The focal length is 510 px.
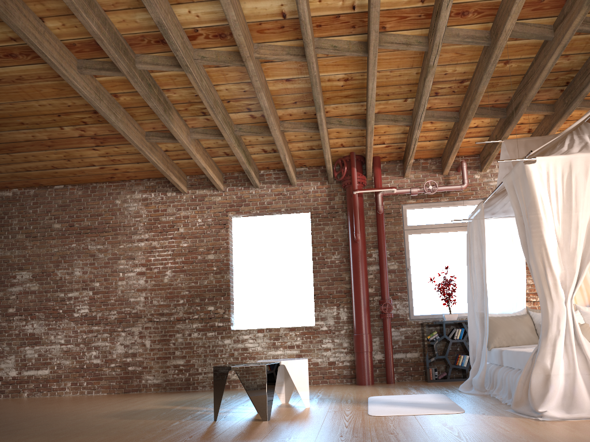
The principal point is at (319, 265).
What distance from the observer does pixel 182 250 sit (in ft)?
26.2

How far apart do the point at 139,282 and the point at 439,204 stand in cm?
484

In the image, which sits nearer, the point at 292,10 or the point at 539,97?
the point at 292,10

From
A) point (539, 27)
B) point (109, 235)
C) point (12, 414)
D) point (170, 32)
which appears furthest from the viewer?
point (109, 235)

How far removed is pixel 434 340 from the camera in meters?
7.22

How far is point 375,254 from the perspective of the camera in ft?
25.4

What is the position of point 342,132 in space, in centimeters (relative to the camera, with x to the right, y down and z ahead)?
(29, -179, 687)

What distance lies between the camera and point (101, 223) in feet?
26.8

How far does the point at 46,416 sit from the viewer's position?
5.46 meters

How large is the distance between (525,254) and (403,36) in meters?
2.36

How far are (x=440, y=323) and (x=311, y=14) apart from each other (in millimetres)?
4477

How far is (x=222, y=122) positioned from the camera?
5887 millimetres

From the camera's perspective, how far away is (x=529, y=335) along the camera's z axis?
5.83 meters

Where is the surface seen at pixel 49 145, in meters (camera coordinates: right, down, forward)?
(-3.65, -1.61, 6.85)

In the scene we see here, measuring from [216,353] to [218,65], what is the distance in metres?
4.33

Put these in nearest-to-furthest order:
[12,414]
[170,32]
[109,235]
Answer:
[170,32] → [12,414] → [109,235]

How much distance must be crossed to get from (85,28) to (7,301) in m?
5.30

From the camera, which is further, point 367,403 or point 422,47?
point 367,403

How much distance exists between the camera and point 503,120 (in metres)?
6.54

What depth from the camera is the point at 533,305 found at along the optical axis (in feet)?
24.5

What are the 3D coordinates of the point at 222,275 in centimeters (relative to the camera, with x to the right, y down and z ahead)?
(-152, 16, 789)

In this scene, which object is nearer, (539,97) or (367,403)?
(367,403)

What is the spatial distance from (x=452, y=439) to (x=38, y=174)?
735 cm
